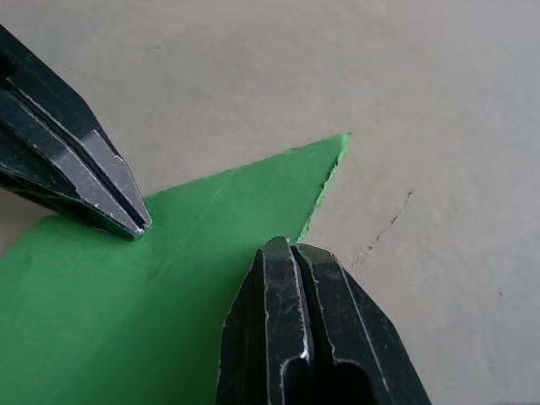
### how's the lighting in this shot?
the lighting is soft and fairly even, without any harsh glare.

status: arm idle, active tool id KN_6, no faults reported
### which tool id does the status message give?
the active tool id is KN_6.

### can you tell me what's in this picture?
two dark, scuffed gripper fingers are over a flat green piece with a pointed corner, lying on a plain greyish surface with a thin dark mark on it.

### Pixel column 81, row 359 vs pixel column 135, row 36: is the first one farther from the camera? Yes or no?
No

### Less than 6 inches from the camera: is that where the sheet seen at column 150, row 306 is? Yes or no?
Yes

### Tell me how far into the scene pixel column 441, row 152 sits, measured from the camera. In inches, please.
Pixel column 441, row 152 sits 4.8 inches from the camera.

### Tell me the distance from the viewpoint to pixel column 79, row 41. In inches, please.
The distance from the camera to pixel column 79, row 41 is 6.8 inches.

